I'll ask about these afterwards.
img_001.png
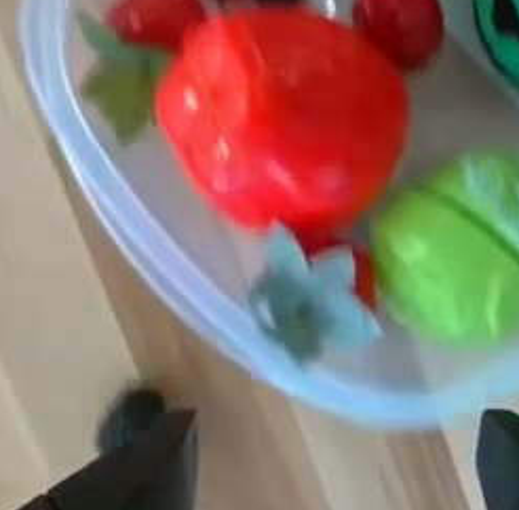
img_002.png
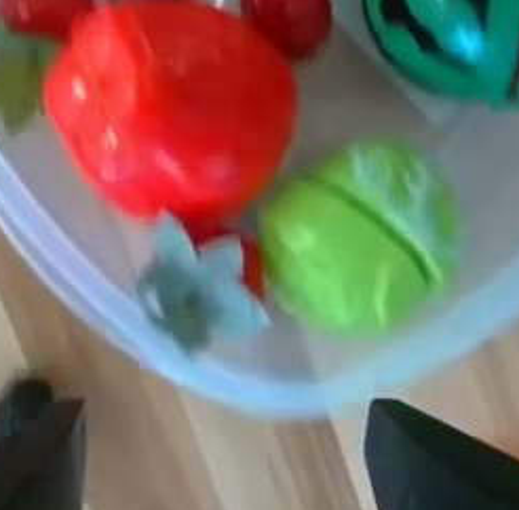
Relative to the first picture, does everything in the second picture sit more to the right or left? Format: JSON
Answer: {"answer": "left"}
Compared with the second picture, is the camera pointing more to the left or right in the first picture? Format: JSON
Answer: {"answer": "left"}
